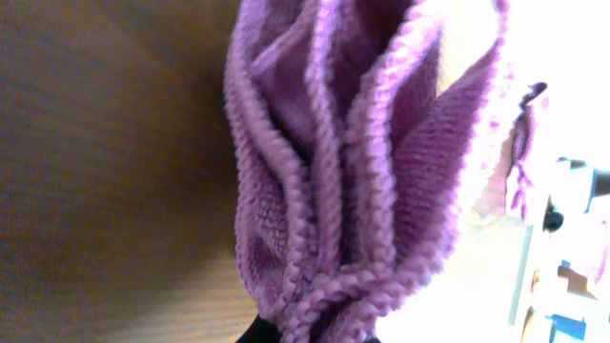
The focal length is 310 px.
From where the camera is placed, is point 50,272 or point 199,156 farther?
point 199,156

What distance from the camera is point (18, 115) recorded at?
0.209ft

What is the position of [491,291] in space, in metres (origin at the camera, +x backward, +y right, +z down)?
(-0.546, 0.327, 0.212)

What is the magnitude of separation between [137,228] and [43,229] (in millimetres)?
20

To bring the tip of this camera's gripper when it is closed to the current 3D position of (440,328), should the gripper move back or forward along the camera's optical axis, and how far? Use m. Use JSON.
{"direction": "forward", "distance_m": 0.237}

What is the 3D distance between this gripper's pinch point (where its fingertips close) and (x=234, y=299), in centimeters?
3.5

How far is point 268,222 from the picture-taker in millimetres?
84

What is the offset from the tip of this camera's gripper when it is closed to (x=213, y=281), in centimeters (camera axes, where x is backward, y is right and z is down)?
(-1.1, -3.2, 0.4)

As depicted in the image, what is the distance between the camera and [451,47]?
9.03 inches

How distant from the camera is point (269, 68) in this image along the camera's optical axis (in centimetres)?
8.3

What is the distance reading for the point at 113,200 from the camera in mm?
79

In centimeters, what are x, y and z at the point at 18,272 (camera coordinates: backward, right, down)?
(-6.7, -6.4, 2.2)

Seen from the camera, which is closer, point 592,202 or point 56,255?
point 56,255

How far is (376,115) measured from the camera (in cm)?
7.0

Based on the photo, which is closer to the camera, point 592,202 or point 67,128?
point 67,128

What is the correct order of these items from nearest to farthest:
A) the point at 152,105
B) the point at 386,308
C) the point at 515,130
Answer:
the point at 386,308 → the point at 152,105 → the point at 515,130

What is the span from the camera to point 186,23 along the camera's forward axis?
86mm

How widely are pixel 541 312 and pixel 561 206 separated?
37.8 centimetres

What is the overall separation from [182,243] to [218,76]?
5.3 cm

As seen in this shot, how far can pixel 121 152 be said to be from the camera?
3.11 inches

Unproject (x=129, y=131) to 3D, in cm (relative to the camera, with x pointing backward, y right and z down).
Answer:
(-7.9, -4.6, -1.0)

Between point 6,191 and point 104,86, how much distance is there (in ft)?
0.099

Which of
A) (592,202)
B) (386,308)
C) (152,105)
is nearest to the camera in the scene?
(386,308)

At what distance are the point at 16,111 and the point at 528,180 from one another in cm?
59.8

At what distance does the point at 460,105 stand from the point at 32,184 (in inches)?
3.81

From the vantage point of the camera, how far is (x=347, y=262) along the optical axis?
0.071 meters

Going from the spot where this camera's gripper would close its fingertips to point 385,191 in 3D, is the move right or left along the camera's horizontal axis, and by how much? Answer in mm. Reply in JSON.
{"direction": "right", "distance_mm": 18}
